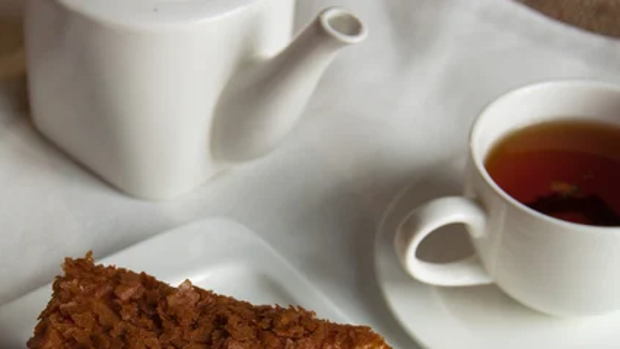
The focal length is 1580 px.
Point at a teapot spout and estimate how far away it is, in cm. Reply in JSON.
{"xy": [279, 88], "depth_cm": 55.8}
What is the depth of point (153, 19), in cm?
53.7
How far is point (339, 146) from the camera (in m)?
0.63
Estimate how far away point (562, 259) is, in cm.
51.8
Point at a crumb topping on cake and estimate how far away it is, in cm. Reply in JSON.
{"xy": [171, 343], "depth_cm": 48.7}
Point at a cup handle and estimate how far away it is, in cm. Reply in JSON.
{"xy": [432, 224], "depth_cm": 52.9}
